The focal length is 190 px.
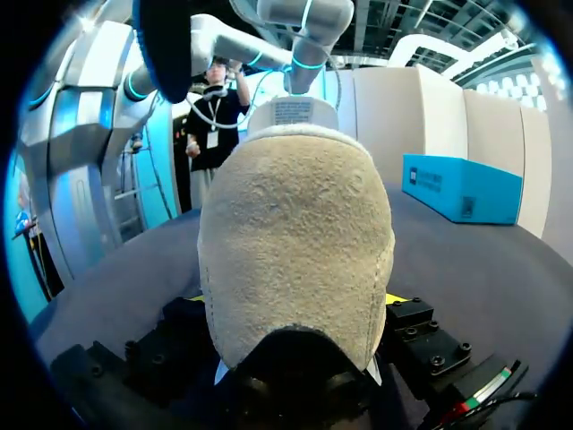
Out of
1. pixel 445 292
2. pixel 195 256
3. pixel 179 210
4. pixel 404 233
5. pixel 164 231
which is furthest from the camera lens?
pixel 179 210

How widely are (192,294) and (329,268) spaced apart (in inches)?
6.31

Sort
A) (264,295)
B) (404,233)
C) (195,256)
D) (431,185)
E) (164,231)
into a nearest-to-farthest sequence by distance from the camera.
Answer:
(264,295)
(195,256)
(404,233)
(164,231)
(431,185)

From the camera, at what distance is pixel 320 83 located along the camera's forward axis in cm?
137.8

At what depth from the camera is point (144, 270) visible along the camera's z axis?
7.04 inches

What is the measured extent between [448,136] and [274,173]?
2.04 m

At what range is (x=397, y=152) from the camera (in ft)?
4.96

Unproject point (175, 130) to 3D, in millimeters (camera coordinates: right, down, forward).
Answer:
(-1833, -1345, 2139)

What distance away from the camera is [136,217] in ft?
5.20

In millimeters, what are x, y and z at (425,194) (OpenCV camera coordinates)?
(361, -73, 447)

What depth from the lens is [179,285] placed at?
0.16 meters

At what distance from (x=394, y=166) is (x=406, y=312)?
1.81 meters

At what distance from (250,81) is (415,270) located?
84.39 inches

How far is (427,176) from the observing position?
16.93 inches

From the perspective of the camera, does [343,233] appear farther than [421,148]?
No

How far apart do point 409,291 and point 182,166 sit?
2.90 meters

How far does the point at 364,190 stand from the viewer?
6.0 cm

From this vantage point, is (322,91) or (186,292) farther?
(322,91)

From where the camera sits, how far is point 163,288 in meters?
0.15

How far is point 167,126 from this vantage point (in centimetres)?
190.8

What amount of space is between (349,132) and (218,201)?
196.4 cm

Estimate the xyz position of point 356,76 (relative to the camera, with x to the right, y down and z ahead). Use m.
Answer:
(0.597, -1.484, 1.461)
